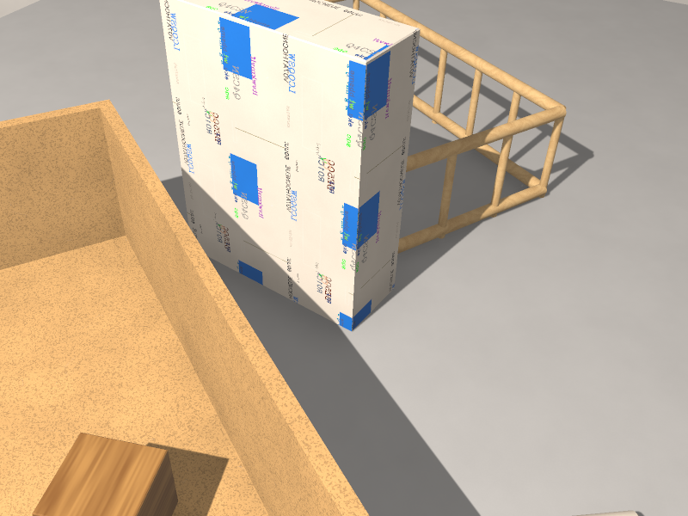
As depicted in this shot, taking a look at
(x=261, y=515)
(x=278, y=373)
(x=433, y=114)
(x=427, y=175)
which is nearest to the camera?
(x=278, y=373)

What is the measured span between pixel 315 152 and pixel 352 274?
0.090 metres

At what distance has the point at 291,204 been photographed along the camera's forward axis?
0.498m

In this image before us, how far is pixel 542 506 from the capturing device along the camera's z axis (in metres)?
0.429

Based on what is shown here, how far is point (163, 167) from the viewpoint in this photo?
69.1cm

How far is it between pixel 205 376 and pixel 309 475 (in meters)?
0.171

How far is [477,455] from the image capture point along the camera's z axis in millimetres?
455

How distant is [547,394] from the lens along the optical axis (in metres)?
0.494

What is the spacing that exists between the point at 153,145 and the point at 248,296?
0.790ft

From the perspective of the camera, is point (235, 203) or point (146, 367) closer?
point (146, 367)

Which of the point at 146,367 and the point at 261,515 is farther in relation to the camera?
the point at 146,367

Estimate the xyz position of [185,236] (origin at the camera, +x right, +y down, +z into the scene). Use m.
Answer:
(-0.090, -0.012, 0.420)

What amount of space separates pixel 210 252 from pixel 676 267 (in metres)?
0.378

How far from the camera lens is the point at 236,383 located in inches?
15.44

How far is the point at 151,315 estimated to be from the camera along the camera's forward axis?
1.758 feet

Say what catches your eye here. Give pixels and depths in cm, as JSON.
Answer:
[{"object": "box", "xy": [294, 143], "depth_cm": 46.5}]

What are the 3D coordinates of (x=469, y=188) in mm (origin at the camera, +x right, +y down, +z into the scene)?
(115, -64, 679)

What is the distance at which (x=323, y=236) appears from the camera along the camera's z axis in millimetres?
495
